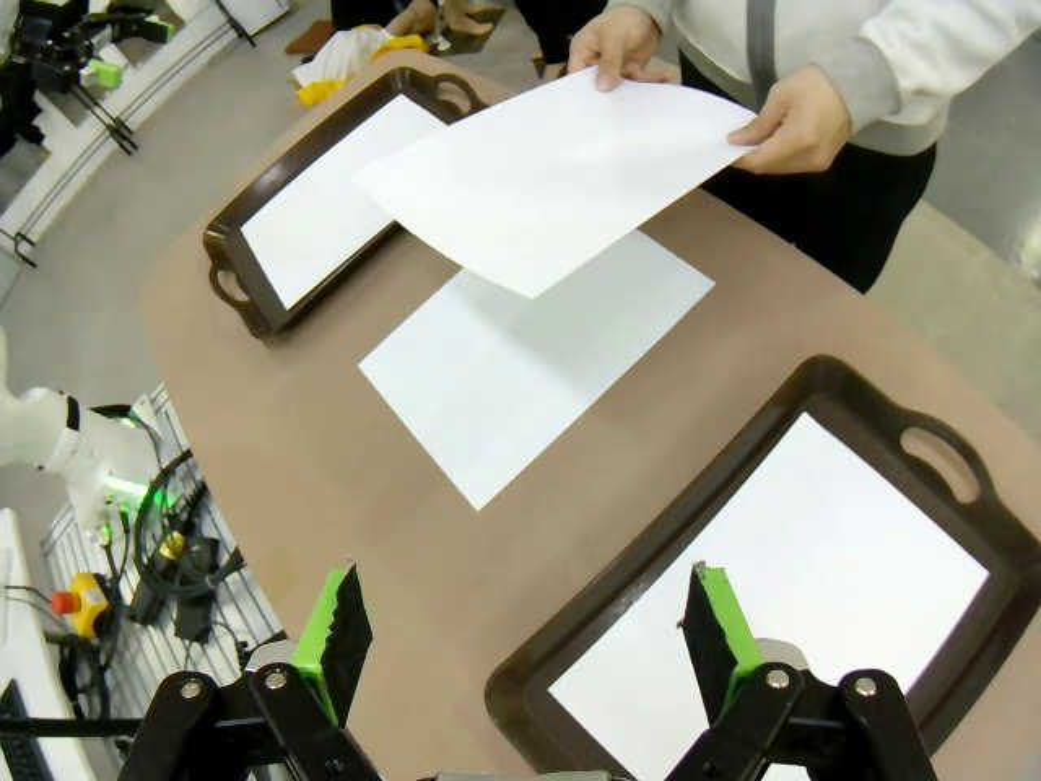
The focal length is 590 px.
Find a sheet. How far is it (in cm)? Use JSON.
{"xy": [490, 370], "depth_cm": 54.0}
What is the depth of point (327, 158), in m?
0.734
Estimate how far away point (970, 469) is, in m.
0.379
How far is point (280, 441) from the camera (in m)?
0.578
